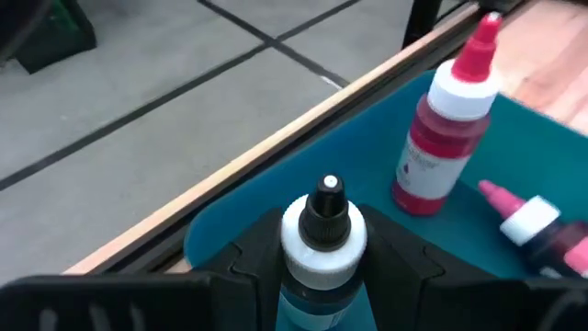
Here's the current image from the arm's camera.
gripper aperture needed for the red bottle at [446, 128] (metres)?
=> 0.03 metres
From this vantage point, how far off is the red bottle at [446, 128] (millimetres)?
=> 139 millimetres
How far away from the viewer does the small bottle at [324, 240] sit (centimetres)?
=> 8 centimetres
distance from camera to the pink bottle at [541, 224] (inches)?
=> 6 inches
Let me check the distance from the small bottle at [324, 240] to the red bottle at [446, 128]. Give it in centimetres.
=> 9 centimetres
